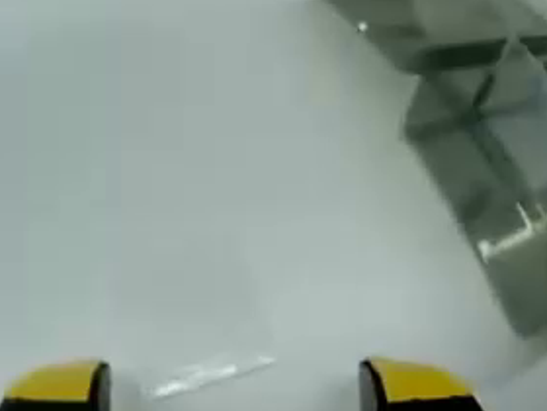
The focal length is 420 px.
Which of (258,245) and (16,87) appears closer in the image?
(258,245)

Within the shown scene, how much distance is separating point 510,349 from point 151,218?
0.158m

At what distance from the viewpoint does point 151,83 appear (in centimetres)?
20.6

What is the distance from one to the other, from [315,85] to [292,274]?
4.09 inches

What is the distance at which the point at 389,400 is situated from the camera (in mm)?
87

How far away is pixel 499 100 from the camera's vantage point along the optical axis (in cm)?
18.4

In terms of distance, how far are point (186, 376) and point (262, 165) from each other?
0.094 m

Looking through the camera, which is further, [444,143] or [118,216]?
[444,143]

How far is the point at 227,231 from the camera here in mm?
165

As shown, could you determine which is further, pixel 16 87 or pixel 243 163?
pixel 16 87

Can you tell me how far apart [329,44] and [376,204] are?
4.28 inches

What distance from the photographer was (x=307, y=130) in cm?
19.4

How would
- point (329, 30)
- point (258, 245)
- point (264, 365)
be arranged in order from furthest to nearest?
point (329, 30)
point (258, 245)
point (264, 365)

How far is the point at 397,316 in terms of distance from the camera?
150 mm

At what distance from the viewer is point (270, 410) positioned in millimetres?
131

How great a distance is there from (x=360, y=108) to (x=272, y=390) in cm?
13.8

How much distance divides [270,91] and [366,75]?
0.055 m

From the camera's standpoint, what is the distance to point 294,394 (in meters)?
0.134

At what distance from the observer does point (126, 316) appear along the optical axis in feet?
0.473

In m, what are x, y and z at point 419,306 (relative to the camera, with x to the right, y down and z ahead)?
(0.057, 0.039, 0.152)

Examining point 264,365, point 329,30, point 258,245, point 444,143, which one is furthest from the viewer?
point 329,30

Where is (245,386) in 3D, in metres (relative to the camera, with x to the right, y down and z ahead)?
(-0.009, 0.063, 0.135)

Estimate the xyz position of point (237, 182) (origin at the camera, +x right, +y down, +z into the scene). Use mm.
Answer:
(-15, -10, 177)
